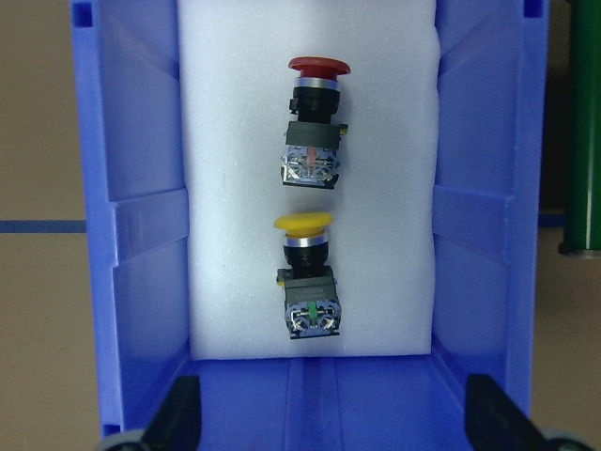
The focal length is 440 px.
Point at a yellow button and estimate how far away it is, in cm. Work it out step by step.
Position in the image: (299, 225)
Endpoints: (274, 225), (327, 225)
Apparent size = 327 - 274 = 53 px
True size: about 3.3 cm
Distance from the camera = focal length * true size / apparent size = 440 * 3.3 / 53 = 27.4 cm
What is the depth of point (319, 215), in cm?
28.1
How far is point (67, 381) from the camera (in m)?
0.348
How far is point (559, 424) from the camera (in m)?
0.353
